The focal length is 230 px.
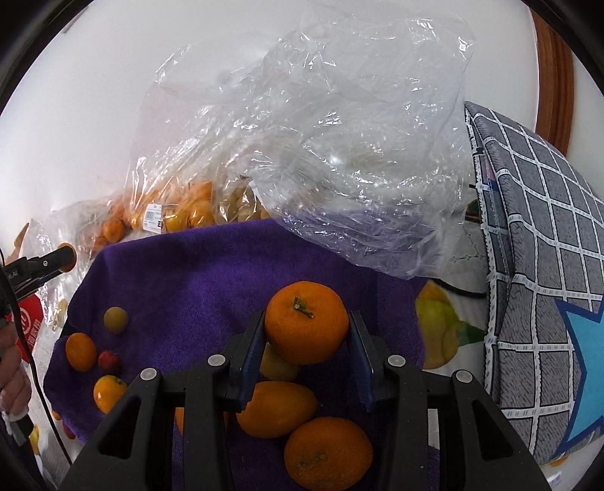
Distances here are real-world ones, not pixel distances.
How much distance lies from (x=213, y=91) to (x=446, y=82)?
25.3cm

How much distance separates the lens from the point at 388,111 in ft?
0.420

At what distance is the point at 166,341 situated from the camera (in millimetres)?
154

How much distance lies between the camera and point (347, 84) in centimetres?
13.4

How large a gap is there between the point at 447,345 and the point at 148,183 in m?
0.386

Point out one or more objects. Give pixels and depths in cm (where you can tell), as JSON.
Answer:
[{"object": "grey checked cushion", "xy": [540, 283]}, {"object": "yellow fruit", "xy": [278, 365], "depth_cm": 11.2}, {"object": "orange mango-like fruit", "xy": [276, 408], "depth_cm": 9.2}, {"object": "bigger tangerine", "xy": [307, 327], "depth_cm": 9.8}]

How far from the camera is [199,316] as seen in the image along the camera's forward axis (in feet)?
0.548

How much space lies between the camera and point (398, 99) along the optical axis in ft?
0.380

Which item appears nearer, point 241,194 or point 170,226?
point 241,194

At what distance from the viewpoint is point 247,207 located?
0.697ft

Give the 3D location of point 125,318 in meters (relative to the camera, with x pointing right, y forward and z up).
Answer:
(-0.170, 0.165, -0.057)

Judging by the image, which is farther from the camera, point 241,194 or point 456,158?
point 241,194

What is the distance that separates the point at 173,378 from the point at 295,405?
5.7cm

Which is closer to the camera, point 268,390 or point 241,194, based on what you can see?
point 268,390

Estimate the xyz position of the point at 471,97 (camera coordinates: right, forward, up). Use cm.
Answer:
(24.8, 21.8, 24.0)

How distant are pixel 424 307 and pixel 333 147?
140mm

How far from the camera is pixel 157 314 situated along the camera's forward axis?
0.571ft

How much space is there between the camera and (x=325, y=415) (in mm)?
105
